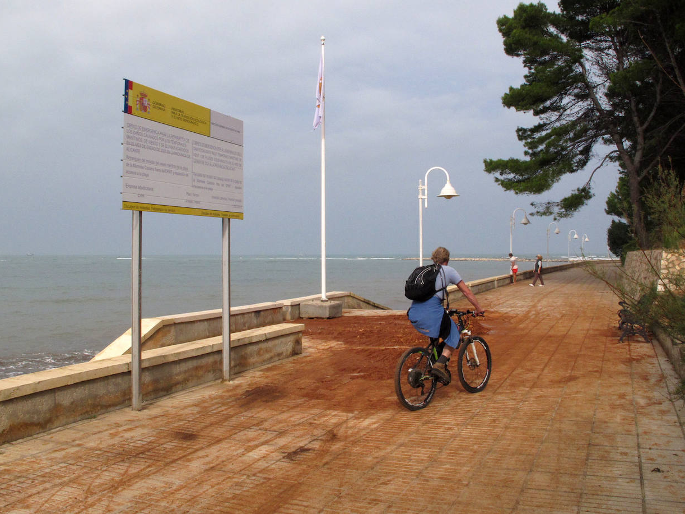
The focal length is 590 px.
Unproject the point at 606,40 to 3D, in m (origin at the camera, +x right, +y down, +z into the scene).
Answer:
(11.93, -9.80, 26.38)

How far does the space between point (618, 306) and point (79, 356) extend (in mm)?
15415

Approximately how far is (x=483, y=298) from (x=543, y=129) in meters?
10.6

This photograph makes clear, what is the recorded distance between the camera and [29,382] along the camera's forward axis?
4.83 meters

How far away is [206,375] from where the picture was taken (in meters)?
7.01

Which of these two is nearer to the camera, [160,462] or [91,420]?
[160,462]

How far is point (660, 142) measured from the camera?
82.9ft

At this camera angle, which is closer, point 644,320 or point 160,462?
point 160,462

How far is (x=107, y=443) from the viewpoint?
15.7 feet

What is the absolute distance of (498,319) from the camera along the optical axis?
1430 cm

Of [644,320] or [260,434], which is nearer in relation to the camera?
[260,434]

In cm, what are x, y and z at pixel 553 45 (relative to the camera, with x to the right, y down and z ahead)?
(887, -889, 2458)

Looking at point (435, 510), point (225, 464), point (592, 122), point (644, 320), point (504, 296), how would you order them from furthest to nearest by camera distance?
point (592, 122) > point (504, 296) > point (644, 320) > point (225, 464) > point (435, 510)

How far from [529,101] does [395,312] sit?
14609 mm

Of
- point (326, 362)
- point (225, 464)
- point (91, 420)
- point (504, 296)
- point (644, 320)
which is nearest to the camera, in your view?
point (225, 464)

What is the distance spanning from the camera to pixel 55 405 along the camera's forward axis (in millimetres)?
5081

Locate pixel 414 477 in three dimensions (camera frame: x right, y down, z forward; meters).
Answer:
(0.50, 1.52, 4.03)

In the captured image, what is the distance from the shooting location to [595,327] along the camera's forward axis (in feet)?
40.7

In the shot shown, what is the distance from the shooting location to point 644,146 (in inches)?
974

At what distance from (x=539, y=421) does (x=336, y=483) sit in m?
2.32

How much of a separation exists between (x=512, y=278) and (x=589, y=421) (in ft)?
86.0

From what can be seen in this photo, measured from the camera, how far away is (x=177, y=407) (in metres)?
5.95

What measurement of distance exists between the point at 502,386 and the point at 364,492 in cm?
357
